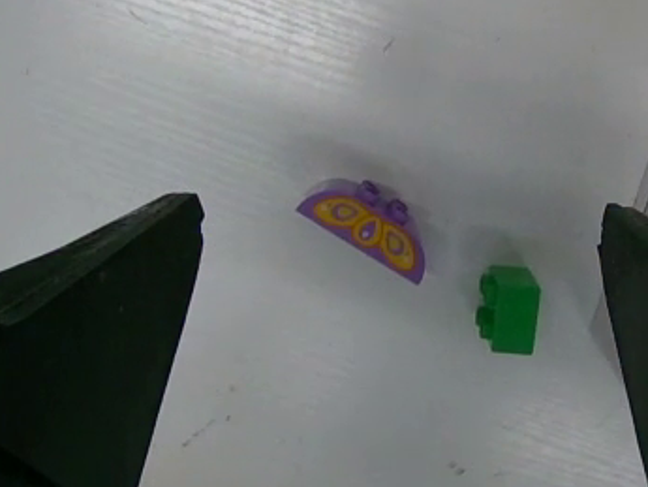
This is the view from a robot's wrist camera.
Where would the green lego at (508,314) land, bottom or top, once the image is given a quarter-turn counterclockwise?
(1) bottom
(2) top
(2)
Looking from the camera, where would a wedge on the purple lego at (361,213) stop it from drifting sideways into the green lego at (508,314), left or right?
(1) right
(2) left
(1)
